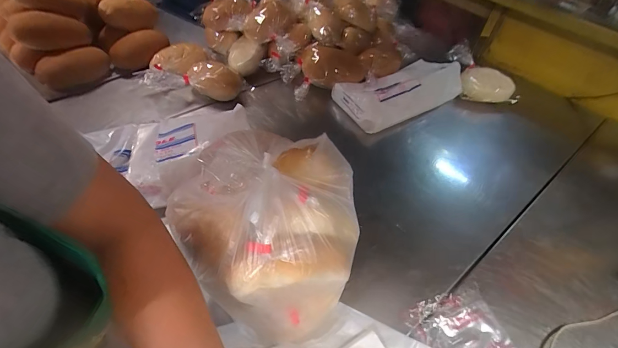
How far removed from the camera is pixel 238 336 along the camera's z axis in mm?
426

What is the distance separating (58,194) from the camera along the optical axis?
0.743ft

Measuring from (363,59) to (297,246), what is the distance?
2.061 feet

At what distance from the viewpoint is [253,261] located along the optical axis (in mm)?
326

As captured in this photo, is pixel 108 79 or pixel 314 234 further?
pixel 108 79

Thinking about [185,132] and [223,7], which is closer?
[185,132]

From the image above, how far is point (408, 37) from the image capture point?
1.067 metres

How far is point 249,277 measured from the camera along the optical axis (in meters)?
0.326

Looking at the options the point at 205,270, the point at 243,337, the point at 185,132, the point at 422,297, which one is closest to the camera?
the point at 205,270

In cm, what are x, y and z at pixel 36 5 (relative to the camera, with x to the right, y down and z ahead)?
(-57.1, -35.2, 69.3)

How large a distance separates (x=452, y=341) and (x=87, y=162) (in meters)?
0.472

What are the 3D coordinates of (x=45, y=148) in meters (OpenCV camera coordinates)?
(-0.173, -0.017, 0.218)

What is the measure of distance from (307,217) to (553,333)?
40.4 cm

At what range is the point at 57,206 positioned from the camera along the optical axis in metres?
0.227

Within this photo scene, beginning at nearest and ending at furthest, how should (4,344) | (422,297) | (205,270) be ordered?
(4,344) < (205,270) < (422,297)

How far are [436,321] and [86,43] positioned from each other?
0.883m

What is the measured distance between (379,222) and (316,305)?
23.8 cm

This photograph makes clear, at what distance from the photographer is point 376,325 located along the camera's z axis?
450 mm

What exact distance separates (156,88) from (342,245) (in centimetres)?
57.6

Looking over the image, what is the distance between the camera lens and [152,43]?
78.6 centimetres

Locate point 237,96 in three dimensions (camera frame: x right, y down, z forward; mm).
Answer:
(-158, -170, 726)

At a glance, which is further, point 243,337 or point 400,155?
point 400,155

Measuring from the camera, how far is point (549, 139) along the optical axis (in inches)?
30.32
